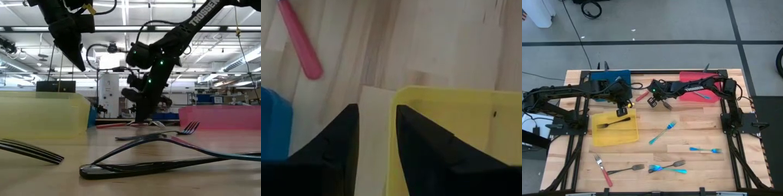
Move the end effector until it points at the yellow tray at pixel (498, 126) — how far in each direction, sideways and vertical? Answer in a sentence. To line the gripper up with the yellow tray at pixel (498, 126), it should move 0.129 metres to the right and 0.078 metres down.
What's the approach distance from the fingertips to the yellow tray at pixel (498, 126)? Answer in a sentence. The approach-axis offset between the TCP and the yellow tray at pixel (498, 126) is 0.121 metres.
